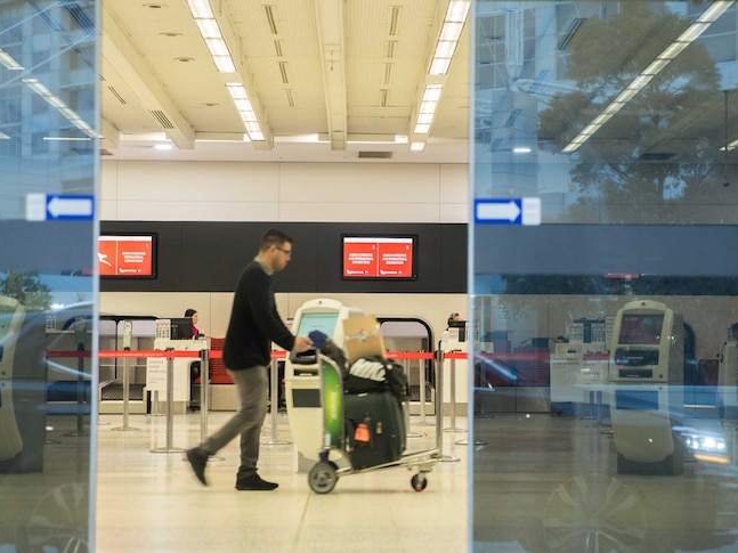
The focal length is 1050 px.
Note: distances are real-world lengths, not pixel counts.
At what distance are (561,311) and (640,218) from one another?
450 mm

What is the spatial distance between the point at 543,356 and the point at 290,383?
12.1ft

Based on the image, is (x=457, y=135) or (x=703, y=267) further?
(x=457, y=135)

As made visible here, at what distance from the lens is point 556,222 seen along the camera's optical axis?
3761 millimetres

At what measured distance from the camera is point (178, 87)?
10910mm

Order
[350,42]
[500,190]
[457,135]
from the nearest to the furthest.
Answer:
[500,190], [350,42], [457,135]

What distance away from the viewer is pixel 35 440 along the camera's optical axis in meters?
3.93

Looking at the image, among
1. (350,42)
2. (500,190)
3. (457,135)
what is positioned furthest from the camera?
(457,135)

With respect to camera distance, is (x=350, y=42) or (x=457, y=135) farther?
(x=457, y=135)

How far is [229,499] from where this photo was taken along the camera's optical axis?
6.43 meters

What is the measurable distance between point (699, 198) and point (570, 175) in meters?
0.49

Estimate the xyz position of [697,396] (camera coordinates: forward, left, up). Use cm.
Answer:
(382, -122, -44)

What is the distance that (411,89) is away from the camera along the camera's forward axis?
11.0 meters

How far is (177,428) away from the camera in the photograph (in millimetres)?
11589

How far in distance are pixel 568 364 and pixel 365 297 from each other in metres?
11.2

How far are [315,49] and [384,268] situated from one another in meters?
5.84

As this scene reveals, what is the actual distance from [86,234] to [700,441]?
7.78ft

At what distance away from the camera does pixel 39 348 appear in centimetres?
391

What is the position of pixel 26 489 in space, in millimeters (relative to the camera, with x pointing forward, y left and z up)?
(3947, 1270, -793)

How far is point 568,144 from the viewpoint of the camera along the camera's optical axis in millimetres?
3807

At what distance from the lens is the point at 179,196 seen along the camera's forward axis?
15.3 m

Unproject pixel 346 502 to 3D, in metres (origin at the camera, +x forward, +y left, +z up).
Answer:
(6.39, 0.14, -1.38)

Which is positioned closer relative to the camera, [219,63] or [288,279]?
[219,63]
